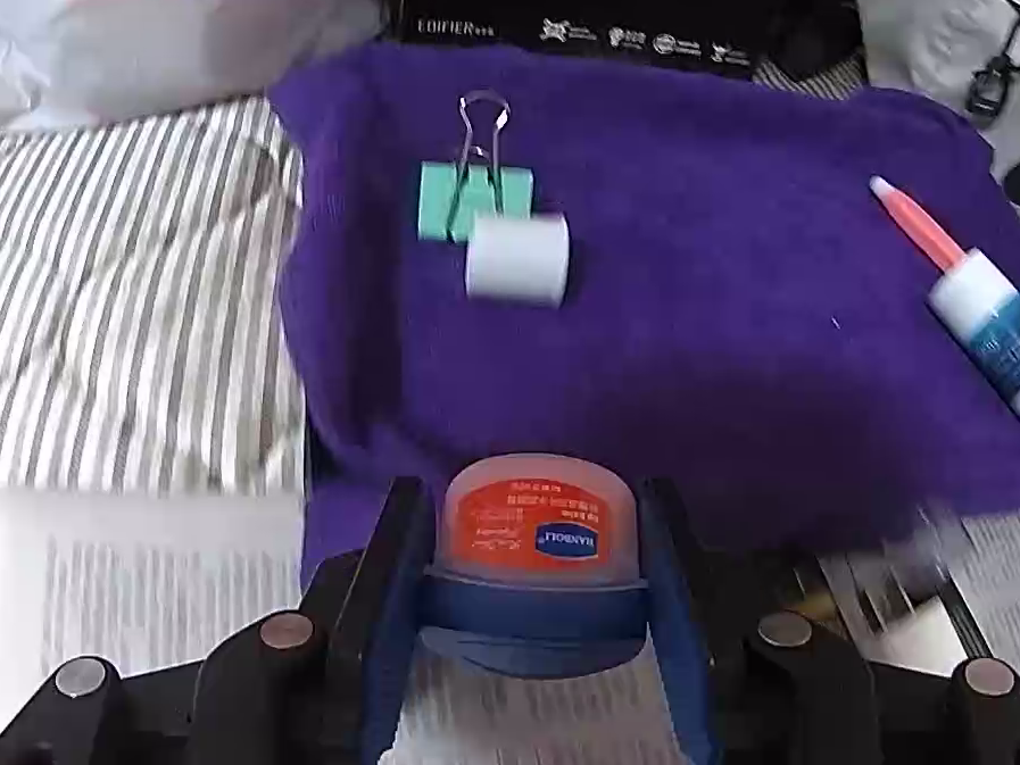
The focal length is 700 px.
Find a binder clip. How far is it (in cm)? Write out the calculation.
Position in the image: (452, 194)
Edges: (423, 163), (528, 171)
Size in the image = sqrt((528 - 423)^2 + (171 - 163)^2) = 105 px
Physical size ≈ 3.9 cm
Distance = focal length * physical size / size in the image = 700 * 3.9 / 105 = 26.0 cm
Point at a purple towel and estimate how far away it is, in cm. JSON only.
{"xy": [748, 343], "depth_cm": 24.9}
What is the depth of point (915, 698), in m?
0.067
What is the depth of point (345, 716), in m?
0.068
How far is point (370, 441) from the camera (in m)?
0.168
